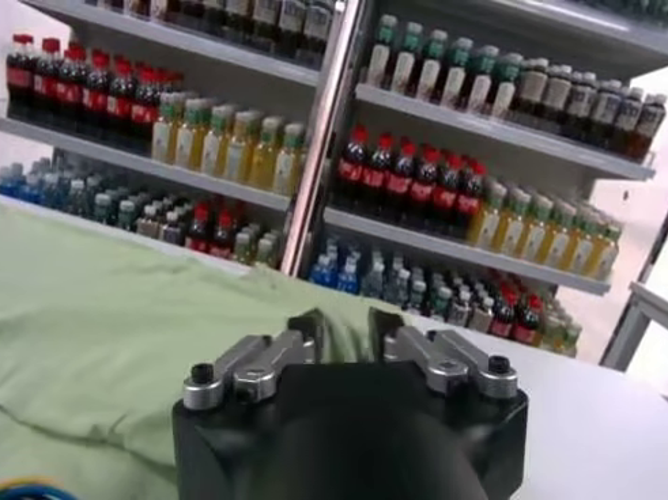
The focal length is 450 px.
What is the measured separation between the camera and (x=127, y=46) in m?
1.516

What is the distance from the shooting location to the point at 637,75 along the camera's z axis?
141.4 centimetres

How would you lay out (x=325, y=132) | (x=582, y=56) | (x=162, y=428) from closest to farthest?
(x=162, y=428) → (x=325, y=132) → (x=582, y=56)

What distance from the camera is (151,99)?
1290 millimetres

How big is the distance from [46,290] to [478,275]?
1.393m

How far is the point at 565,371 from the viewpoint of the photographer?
17.96 inches

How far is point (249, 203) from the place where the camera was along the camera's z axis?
1.514 m

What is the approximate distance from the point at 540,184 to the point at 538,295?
0.407m

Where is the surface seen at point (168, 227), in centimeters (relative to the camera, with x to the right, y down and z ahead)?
(-49.3, -6.7, 134.5)

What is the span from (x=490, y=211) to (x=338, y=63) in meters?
0.595

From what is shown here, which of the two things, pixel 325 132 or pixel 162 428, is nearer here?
pixel 162 428

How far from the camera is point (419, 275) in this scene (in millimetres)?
1423

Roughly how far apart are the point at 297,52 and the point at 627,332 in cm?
116.9

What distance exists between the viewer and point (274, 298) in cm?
43.4

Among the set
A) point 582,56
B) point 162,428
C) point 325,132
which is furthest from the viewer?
point 582,56

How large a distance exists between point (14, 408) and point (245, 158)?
113.6 centimetres

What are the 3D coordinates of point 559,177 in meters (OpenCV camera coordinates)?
(0.815, -0.262, 1.570)

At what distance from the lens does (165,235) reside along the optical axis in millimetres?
1357

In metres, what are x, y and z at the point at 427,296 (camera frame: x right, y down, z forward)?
(0.292, 0.145, 1.369)

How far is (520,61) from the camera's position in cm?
123.9

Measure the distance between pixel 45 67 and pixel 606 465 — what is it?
60.64 inches

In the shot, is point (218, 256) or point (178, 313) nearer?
point (178, 313)

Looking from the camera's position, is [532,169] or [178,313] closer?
[178,313]
